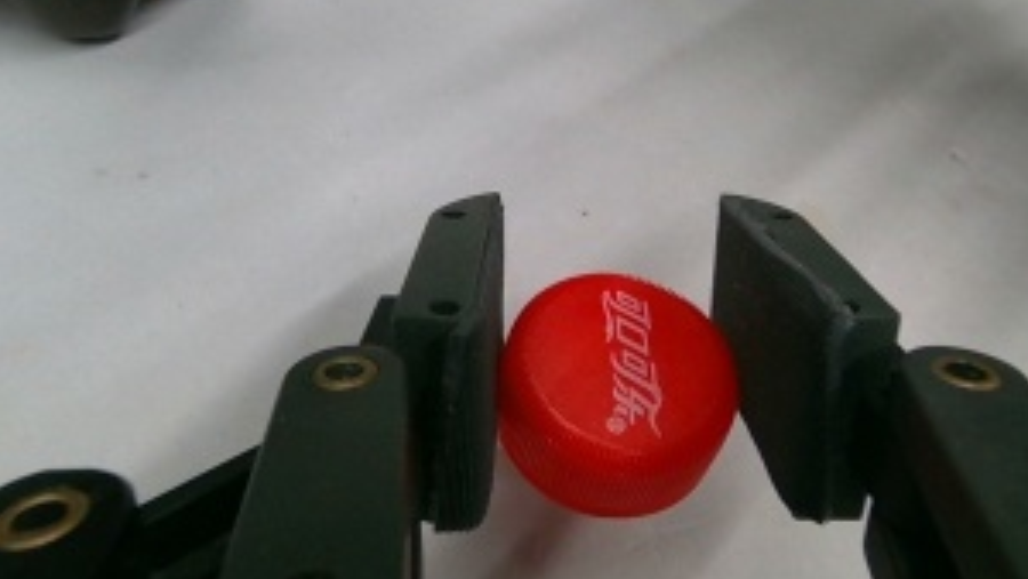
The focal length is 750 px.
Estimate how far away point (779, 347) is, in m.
0.088
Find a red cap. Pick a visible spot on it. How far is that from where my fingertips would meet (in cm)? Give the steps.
Where the fingertips would meet: at (625, 267), depth: about 11.2 cm
Red cap: at (615, 395), depth: about 8.6 cm
Ahead = object depth - fingertip depth = 8.6 - 11.2 = -2.6 cm
Right of the fingertips: about -0.3 cm
Down from the fingertips: about 1.4 cm
Straight-line distance = sqrt(ahead^2 + right^2 + down^2) = sqrt((-2.6)^2 + (-0.3)^2 + 1.4^2) = 3.0 cm
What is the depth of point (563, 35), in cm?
16.4
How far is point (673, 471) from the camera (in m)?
0.084
